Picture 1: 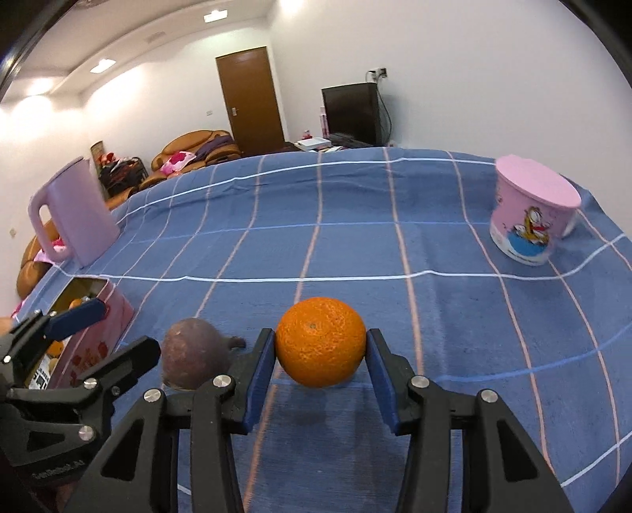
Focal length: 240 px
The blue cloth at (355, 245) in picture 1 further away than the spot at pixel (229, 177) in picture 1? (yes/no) No
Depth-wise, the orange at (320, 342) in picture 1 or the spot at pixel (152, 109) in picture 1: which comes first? Looks like the orange at (320, 342) in picture 1.
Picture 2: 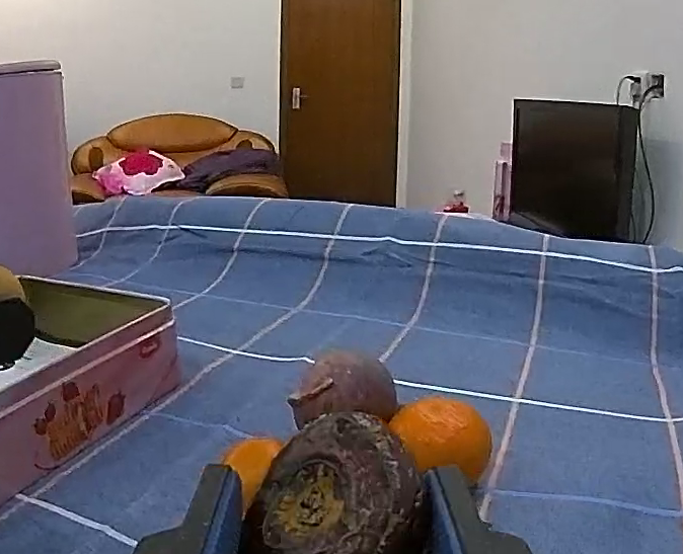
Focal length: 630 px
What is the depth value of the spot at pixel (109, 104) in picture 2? Depth: 419.5 centimetres.
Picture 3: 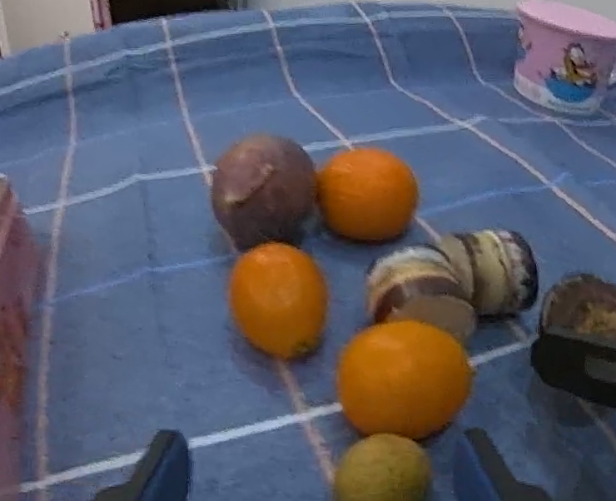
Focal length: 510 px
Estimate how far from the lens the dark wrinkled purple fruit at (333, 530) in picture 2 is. The camera is 10.1 centimetres from the dark wrinkled purple fruit at (333, 530) in picture 2.
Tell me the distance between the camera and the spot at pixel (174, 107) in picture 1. It's 277.8 centimetres away.
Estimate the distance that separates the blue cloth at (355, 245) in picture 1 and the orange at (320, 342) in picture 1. They're about 14.8 centimetres apart.
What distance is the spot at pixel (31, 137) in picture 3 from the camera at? Looks like 35.3 centimetres.
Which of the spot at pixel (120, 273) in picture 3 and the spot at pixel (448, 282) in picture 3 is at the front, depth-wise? The closer one is the spot at pixel (448, 282) in picture 3.
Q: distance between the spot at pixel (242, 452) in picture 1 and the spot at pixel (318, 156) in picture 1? 32.5 centimetres or so.
